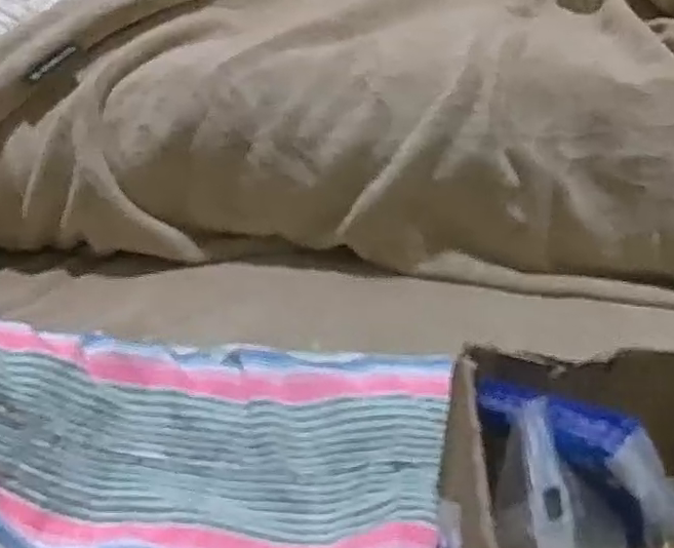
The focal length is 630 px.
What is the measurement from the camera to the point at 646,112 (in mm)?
416

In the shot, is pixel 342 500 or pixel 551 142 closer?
pixel 342 500

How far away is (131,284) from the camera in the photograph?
0.439 m

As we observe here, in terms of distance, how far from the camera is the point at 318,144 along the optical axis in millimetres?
422

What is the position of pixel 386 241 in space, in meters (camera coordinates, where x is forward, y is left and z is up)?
(0.443, -0.034, 0.023)

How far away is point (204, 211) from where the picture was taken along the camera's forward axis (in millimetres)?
447

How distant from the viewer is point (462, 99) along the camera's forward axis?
1.371 feet

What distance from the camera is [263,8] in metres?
0.540

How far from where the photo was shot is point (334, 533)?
0.241m

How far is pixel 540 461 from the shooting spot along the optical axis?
0.528 ft

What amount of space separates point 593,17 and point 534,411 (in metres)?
0.534

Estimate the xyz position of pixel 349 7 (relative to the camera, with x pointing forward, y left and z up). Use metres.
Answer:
(0.521, -0.004, 0.236)

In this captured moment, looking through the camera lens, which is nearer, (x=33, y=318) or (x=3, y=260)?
(x=33, y=318)

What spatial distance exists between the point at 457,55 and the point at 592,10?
0.242 meters

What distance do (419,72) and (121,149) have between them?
212mm

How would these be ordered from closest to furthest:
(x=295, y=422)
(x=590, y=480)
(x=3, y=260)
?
(x=590, y=480) < (x=295, y=422) < (x=3, y=260)

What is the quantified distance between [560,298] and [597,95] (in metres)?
0.154

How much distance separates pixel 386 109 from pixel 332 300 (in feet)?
0.441

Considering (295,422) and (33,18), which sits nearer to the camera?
(295,422)

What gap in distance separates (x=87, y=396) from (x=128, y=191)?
19.9 centimetres

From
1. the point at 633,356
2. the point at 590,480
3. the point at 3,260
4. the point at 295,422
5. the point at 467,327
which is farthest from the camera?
the point at 3,260

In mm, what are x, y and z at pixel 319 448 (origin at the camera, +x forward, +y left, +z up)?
(270, 8, -76)

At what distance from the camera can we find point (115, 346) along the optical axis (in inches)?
11.46
